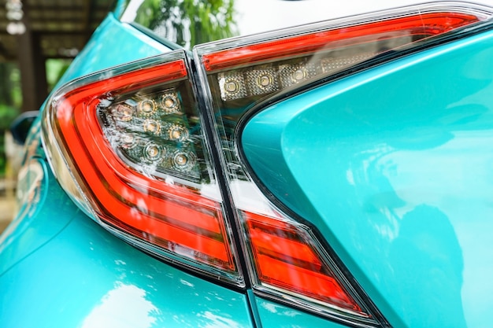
The clear taillight lens at x=143, y=161 is at a depth of 62.1 cm.
The distance from the camera to the led bulb cluster at x=279, y=75 comes out to 60.2 cm.
A string stretched from the clear taillight lens at x=143, y=161 to the led bulb at x=296, y=73 would measure 17.3 cm.
The estimated depth of point x=427, y=153 from the camera is 57.7 cm.
The led bulb cluster at x=279, y=75 and point x=396, y=230 are 18.2 cm apart.
Along the camera's viewing axis, the led bulb at x=296, y=73 is 60.0 cm out.
The red taillight lens at x=342, y=38 appears at a camera distance of 59.4 cm.
